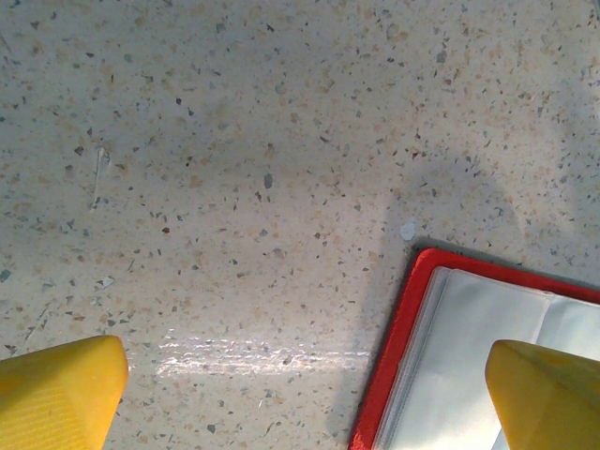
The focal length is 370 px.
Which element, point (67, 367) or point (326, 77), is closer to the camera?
point (67, 367)

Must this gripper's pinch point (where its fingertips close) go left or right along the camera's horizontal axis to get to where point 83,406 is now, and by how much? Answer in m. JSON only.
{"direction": "left", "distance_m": 0.047}

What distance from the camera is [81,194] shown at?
4.86 inches

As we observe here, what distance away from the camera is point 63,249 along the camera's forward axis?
0.125m

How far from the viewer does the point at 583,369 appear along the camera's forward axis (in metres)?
0.073

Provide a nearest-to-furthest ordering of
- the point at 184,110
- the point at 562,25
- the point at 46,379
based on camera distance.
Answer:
1. the point at 46,379
2. the point at 184,110
3. the point at 562,25

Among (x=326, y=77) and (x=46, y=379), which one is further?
(x=326, y=77)

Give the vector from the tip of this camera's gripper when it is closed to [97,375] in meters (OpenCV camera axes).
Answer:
(-0.047, 0.000, -0.012)

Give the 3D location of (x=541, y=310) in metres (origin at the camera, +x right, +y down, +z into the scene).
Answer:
(0.112, 0.040, 0.168)

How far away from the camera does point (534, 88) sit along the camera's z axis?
0.158 m

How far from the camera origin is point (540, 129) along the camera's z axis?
162 mm

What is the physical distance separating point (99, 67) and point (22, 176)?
0.044 meters

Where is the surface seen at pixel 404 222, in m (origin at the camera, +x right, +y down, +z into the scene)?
(0.044, -0.001, 0.155)

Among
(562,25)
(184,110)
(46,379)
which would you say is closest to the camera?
(46,379)

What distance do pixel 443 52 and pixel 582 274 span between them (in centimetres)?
13.5

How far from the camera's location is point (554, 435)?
2.78 inches

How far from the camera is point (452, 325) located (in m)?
0.158

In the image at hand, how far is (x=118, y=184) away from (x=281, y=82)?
6.8cm

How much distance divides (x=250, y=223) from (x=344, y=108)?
0.057m

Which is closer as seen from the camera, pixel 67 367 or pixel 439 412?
pixel 67 367

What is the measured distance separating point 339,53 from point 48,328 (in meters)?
0.145

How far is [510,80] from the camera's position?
0.154 meters

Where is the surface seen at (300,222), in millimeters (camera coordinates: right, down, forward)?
(0, -1, 144)

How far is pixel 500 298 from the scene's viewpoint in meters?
0.157

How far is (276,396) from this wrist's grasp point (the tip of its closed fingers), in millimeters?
75

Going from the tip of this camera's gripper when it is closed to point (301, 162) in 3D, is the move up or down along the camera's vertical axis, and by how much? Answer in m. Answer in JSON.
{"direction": "up", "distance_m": 0.058}

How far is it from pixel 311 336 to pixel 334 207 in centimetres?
5.5
